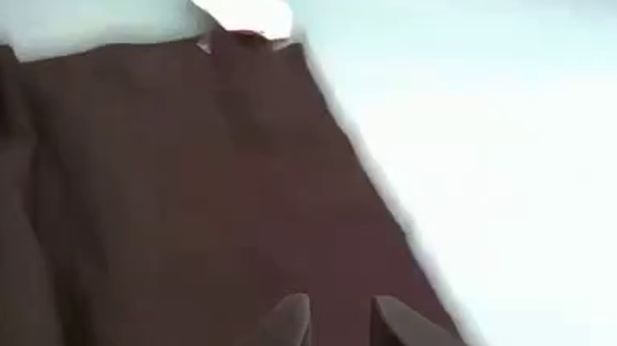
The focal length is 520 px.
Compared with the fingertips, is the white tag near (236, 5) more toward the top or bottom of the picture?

top

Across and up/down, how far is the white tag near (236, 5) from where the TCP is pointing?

2 in to the left, 3 in up

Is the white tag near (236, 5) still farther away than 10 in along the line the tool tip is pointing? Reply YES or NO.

NO

